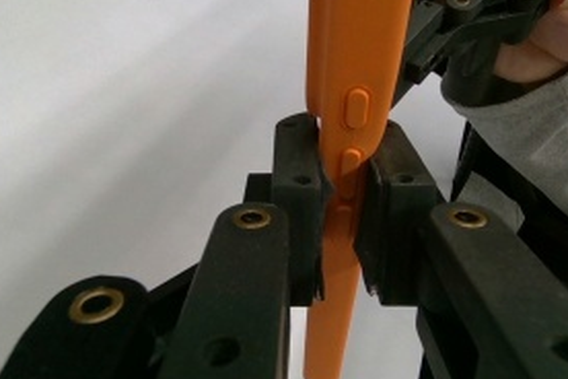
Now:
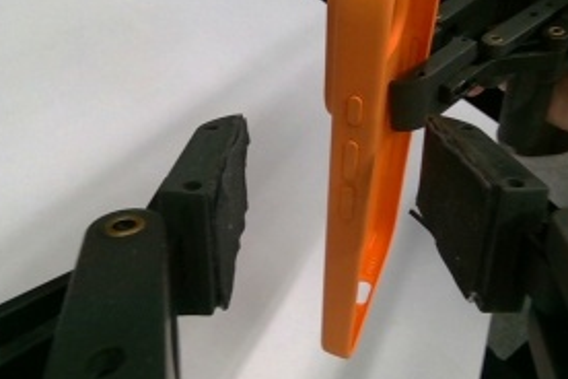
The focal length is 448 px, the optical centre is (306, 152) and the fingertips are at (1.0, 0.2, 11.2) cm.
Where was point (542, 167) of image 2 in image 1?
[487, 118]
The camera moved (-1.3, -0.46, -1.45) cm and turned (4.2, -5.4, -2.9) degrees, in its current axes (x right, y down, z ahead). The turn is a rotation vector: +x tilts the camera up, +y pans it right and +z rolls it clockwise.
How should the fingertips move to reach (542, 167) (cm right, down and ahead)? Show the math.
In image 1: (487, 118)
Lens distortion: small
Without the rotation = (487, 118) rotated by (-4.2, 5.4, 2.9) degrees = (538, 161)
Disparity in y = 161 - 167 = -6 px, too small to triangulate
Depth by eye ≈ 28.8 cm
Right of the camera = (x - centre x) · depth / focal length = (542 - 306) · 28.8 / 448 = 15.2 cm
Down from the camera = (y - centre y) · depth / focal length = (167 - 152) · 28.8 / 448 = 1.0 cm
Offset = (right, down, depth) - fingertips = (15.2, 1.0, 28.8) - (1.0, 0.2, 11.2) = (14.2, 0.8, 17.6) cm
Between the fingers? no
